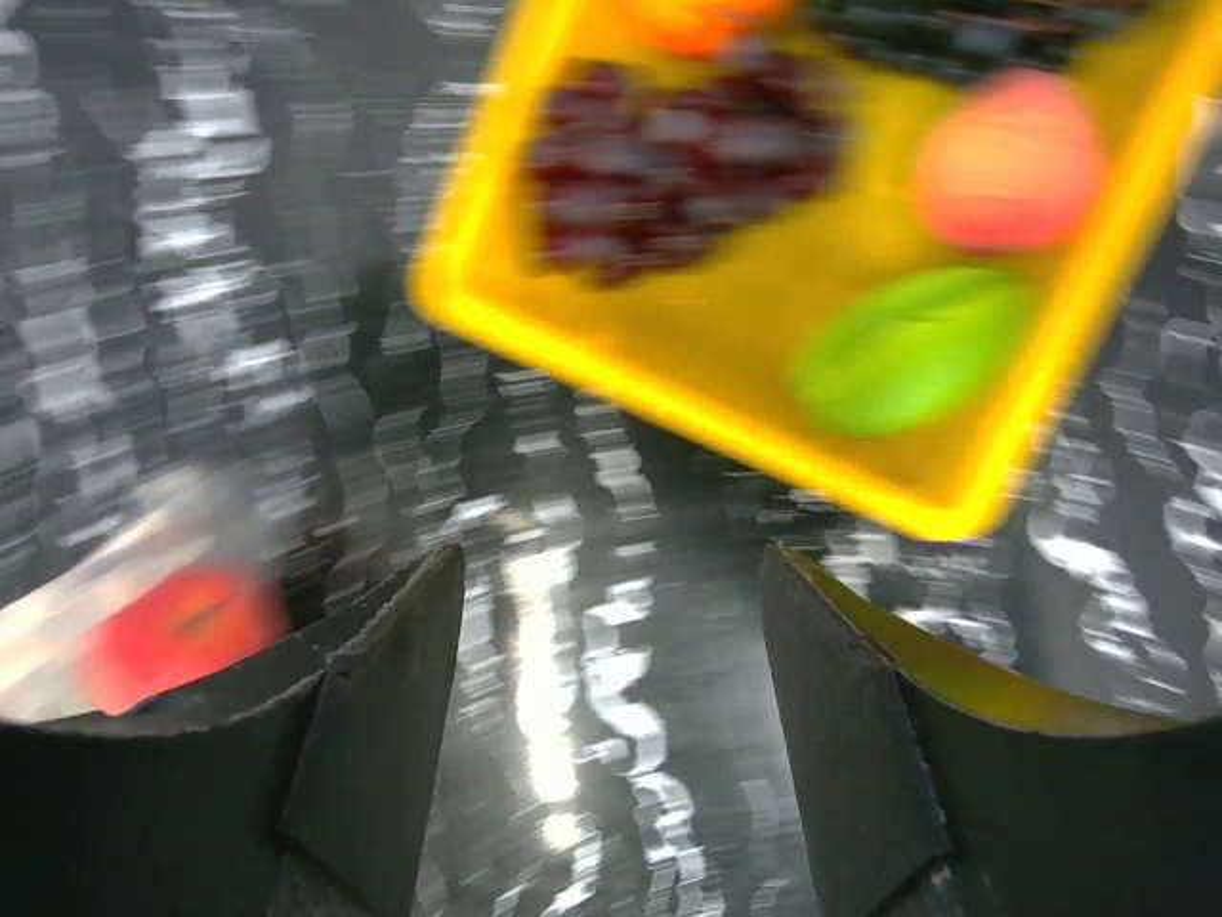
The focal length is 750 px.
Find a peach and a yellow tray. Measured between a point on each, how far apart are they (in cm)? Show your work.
Peach: at (1007, 176), depth: about 27.2 cm
Yellow tray: at (694, 352), depth: about 35.7 cm
Offset across the image: about 11.8 cm
Depth offset = 35.7 - 27.2 = 8.5 cm
Distance = sqrt(offset across the image^2 + depth offset^2) = sqrt(11.8^2 + 8.5^2) = 14.5 cm
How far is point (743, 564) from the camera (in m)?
0.362
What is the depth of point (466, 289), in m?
0.320
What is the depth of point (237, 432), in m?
0.420
